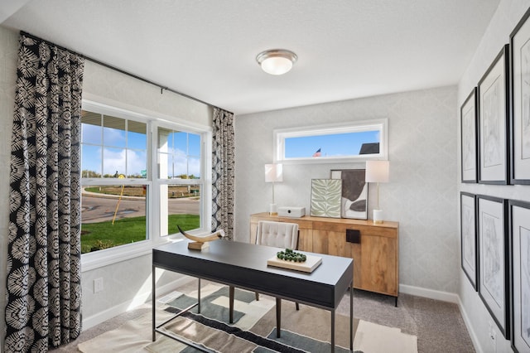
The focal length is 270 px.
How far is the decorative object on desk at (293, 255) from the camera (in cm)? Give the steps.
Opposite edges: (276, 252), (306, 259)
Real size ≈ 21.6 cm
Size in the image = √((306 - 276)² + (259 - 252)²) = 31 px
Distance = focal length · real size / size in the image = 270 · 21.6 / 31 = 188.1 cm
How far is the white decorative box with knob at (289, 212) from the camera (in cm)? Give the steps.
Opposite edges: (277, 211), (305, 212)
Real size ≈ 38.8 cm
Size in the image = √((305 - 277)² + (212 - 211)²) = 28 px
Distance = focal length · real size / size in the image = 270 · 38.8 / 28 = 374.1 cm
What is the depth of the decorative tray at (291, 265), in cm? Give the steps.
Opposite edges: (270, 258), (318, 266)
Real size ≈ 33.4 cm
Size in the image = √((318 - 270)² + (266 - 258)²) = 49 px
Distance = focal length · real size / size in the image = 270 · 33.4 / 49 = 184.0 cm
